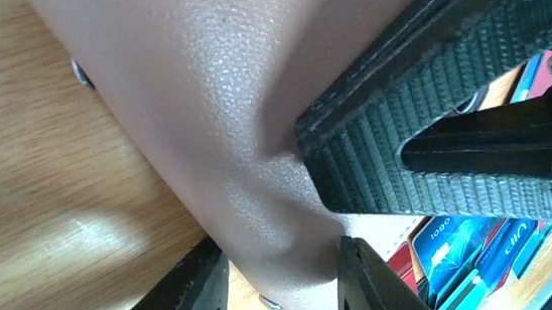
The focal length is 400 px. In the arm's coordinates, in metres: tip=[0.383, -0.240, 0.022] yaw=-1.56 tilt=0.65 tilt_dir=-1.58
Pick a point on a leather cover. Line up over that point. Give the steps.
Leather cover: pixel (213, 5)
Going straight down, the gripper lands at: (282, 258)
Error right in the image ≈ -0.014 m
Error up in the image ≈ 0.061 m
Image right, in the arm's axes = (cos(yaw), sin(yaw)) = (cos(-1.56), sin(-1.56)) = (0.011, -1.000)
Image up, in the arm's axes = (-sin(yaw), cos(yaw)) = (1.000, 0.011)
Move = error right × image right + error up × image up = -0.014 × (0.011, -1.000) + 0.061 × (1.000, 0.011) = (0.061, 0.015) m
New position = tip + move = (0.383, -0.240) + (0.061, 0.015) = (0.444, -0.225) m
Distance to move = √(0.061² + 0.015²) = 0.063 m
Lined up before moving (within 0.02 m)? 0.063 ≥ 0.02, so no
